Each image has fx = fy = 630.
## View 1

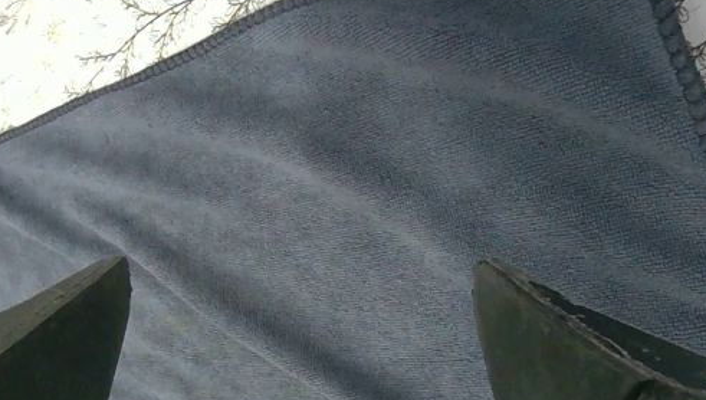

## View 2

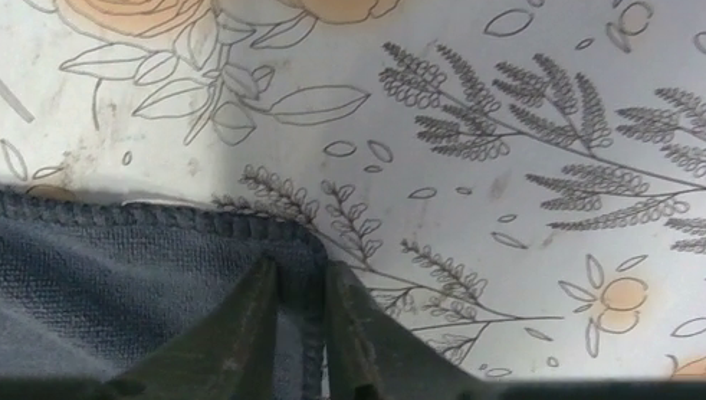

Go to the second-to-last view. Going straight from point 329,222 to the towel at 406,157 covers 4.2 centimetres.
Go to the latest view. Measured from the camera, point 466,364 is 16.9 centimetres away.
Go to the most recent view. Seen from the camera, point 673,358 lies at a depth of 16.8 centimetres.
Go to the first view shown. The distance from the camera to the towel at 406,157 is 21.5 centimetres.
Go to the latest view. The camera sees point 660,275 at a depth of 15.4 centimetres.
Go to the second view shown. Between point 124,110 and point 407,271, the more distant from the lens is point 407,271.
